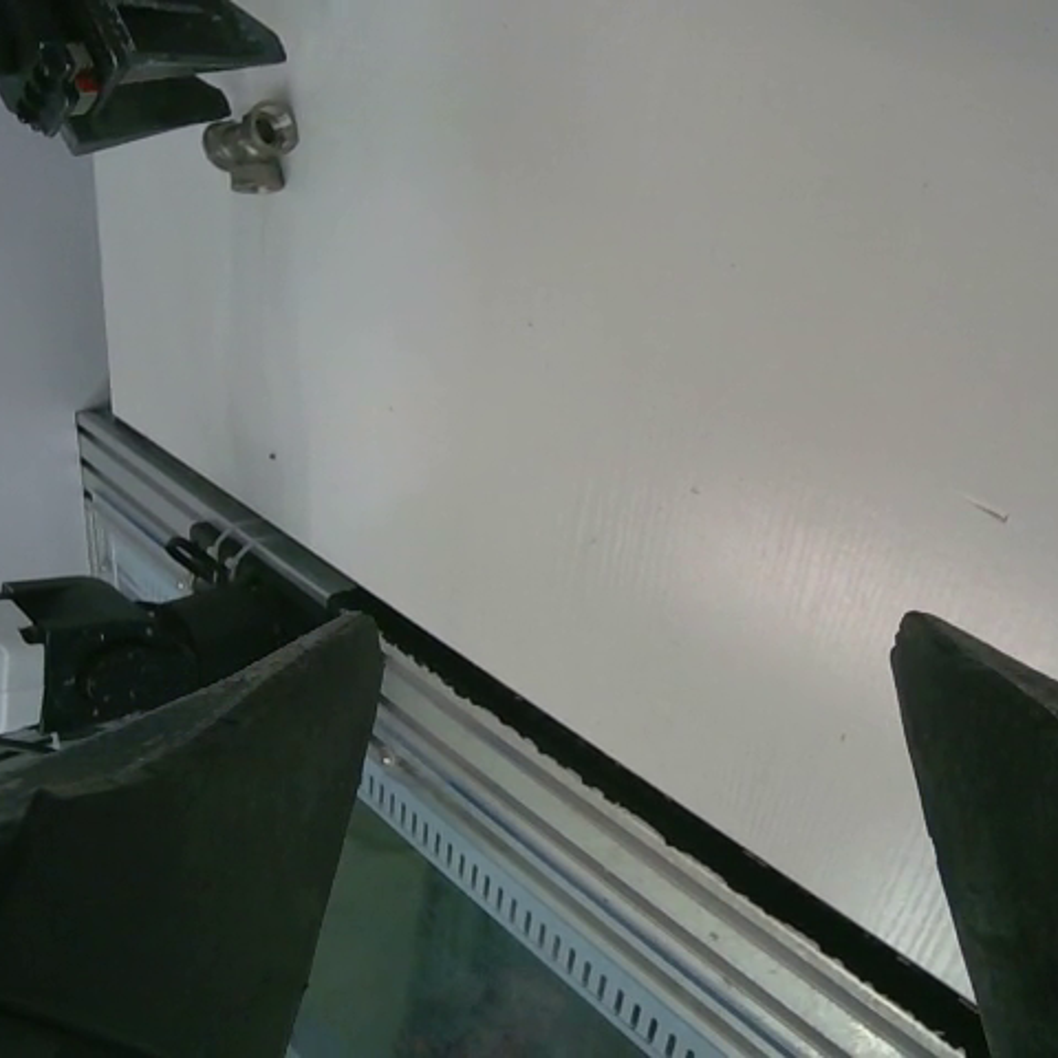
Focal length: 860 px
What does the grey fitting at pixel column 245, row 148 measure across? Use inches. about 2 inches
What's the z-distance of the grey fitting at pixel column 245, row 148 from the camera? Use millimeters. about 444 millimeters
